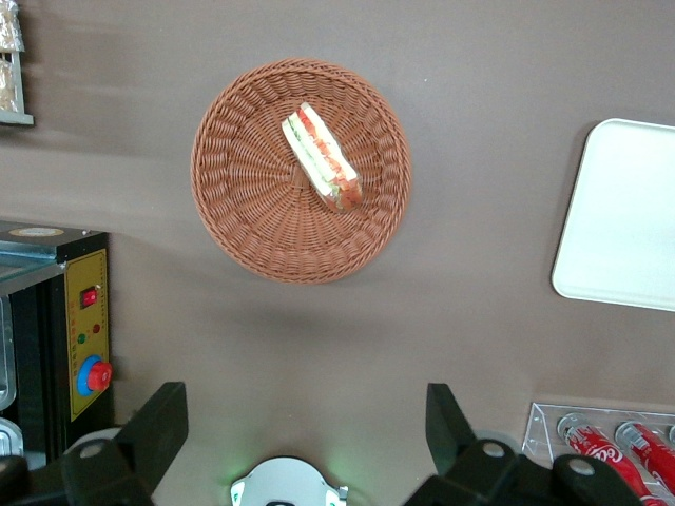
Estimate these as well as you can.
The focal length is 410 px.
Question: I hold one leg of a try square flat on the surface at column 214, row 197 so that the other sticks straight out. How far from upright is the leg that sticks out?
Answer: 58°.

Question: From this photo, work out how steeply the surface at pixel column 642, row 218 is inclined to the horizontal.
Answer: 2°.

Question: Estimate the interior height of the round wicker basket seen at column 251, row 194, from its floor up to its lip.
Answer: 4 cm.

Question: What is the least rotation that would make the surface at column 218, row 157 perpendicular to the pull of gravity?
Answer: 57°.

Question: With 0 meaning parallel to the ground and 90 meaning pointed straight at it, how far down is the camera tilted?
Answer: 78°.

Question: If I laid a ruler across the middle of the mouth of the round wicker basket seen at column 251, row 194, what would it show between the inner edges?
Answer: 27 cm.

